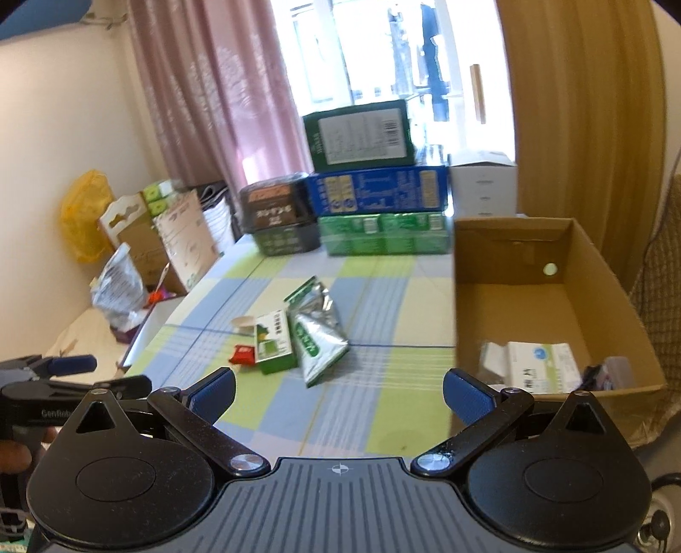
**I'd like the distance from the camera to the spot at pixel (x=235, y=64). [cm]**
~130.3cm.

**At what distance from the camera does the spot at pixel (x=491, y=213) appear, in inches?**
~21.8in.

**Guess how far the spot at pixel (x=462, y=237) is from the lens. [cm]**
~47.4cm.

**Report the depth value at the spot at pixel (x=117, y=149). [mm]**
~1524mm.

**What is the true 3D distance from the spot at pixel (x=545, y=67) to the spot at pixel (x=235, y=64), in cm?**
~149.5cm.

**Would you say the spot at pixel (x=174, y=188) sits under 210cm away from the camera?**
Yes.

